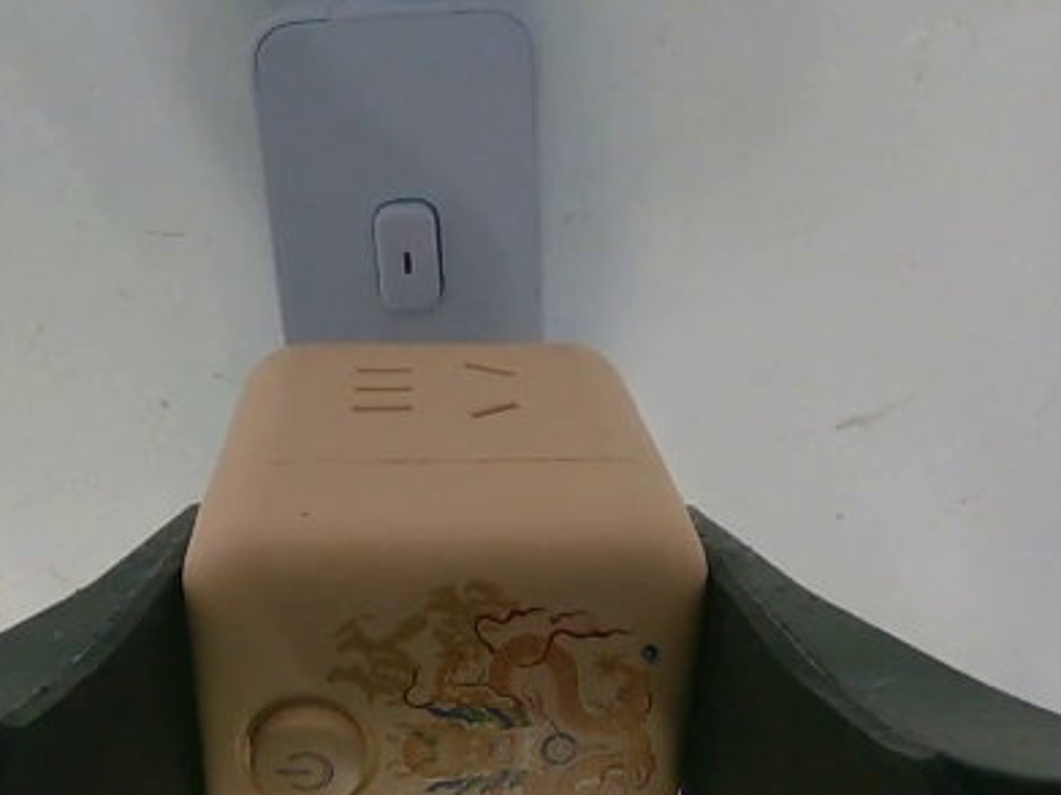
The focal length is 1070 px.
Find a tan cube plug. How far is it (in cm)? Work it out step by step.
Pixel: (449, 560)
Opposite edges: (194, 629), (696, 629)
Size in pixels = 696 − 194 = 502 px
Actual size ≈ 5.4 cm
Distance from the camera = focal length × actual size ÷ size in pixels = 1070 × 5.4 ÷ 502 = 11.5 cm
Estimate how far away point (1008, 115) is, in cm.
18.1
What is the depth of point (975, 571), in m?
0.23
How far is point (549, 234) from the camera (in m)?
0.20
